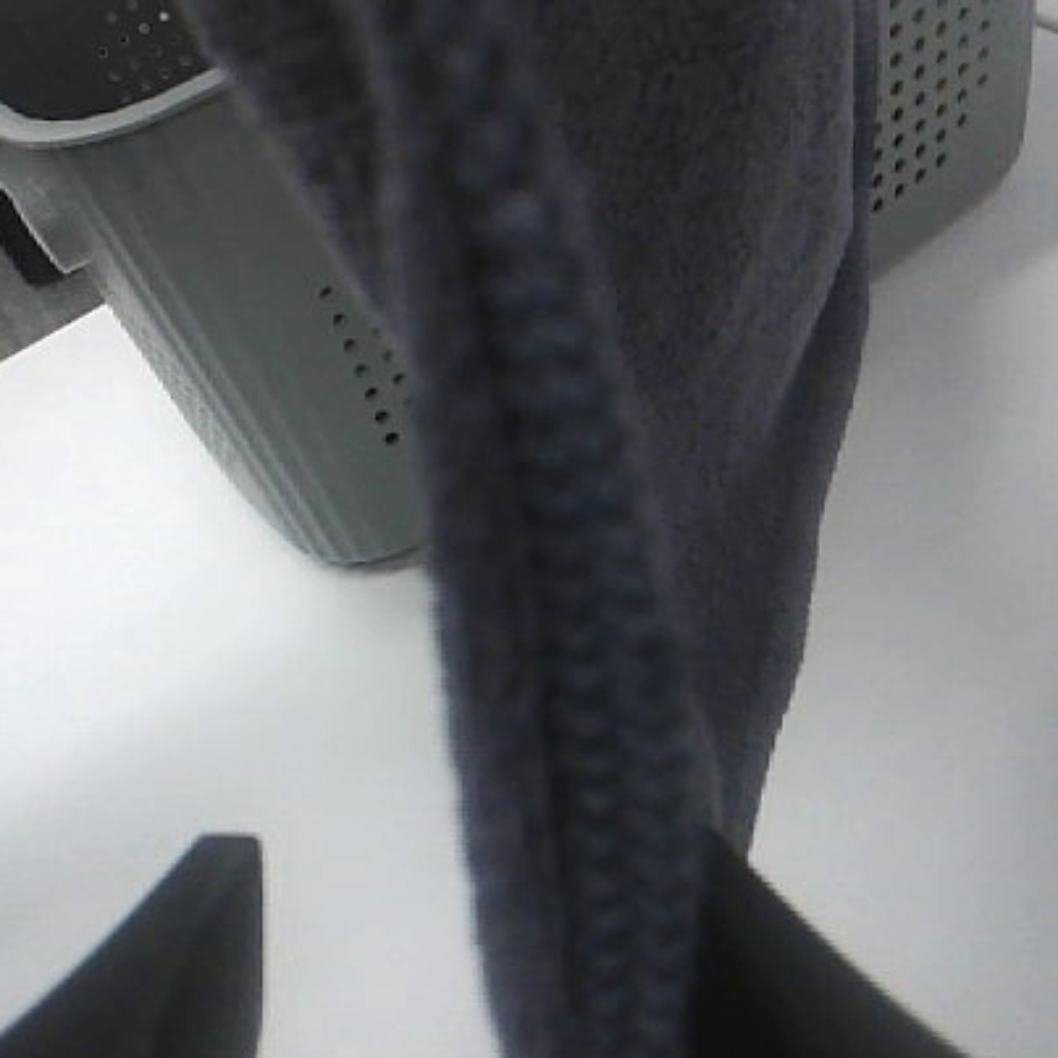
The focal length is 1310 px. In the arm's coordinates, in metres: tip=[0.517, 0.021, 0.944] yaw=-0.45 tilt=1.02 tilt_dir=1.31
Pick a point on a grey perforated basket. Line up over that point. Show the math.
Grey perforated basket: at (124, 156)
Going straight down, the gripper lands: below the picture
Offset right in the picture: about -0.101 m
Offset up in the picture: about 0.237 m
Picture right, in the arm's axes = (cos(yaw), sin(yaw)) = (cos(-0.45), sin(-0.45)) = (0.900, -0.435)
Picture up, in the arm's axes = (-sin(yaw), cos(yaw)) = (0.435, 0.900)
Move = offset right * picture right + offset up * picture up = -0.101 * (0.900, -0.435) + 0.237 * (0.435, 0.900) = (0.012, 0.257) m
Target = tip + move = (0.517, 0.021) + (0.012, 0.257) = (0.529, 0.278) m
Distance to move = sqrt(0.012^2 + 0.257^2) = 0.257 m
Already lined up (within 0.02 m)? 0.257 >= 0.02, so no
